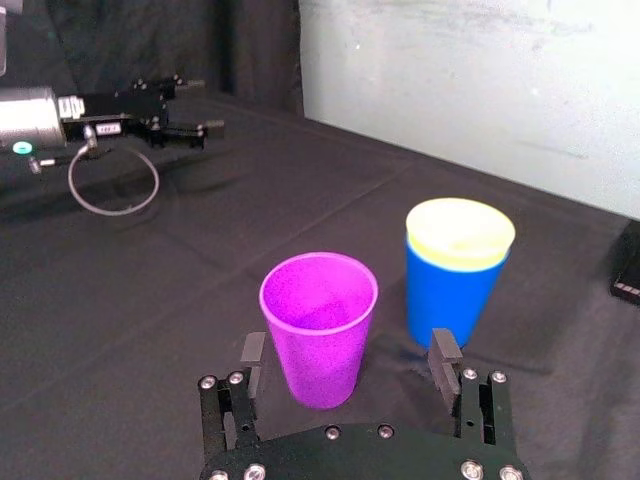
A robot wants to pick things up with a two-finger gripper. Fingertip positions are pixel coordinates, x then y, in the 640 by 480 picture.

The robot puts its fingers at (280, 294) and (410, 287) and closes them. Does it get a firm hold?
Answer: No

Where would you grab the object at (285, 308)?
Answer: [[246, 329], [392, 323]]

